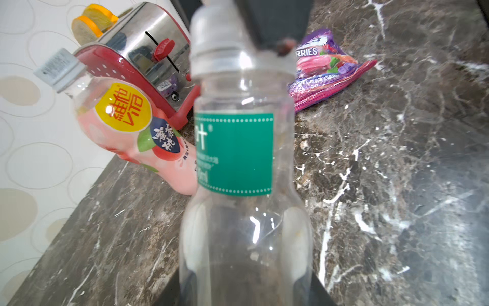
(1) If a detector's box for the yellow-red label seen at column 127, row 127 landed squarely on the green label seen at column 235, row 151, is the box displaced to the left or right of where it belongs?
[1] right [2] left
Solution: 1
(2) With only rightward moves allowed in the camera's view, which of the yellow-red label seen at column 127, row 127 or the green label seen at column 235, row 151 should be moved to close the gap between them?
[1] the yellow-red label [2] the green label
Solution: 1
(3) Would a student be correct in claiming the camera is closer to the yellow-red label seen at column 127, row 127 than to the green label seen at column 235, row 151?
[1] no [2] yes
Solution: 1
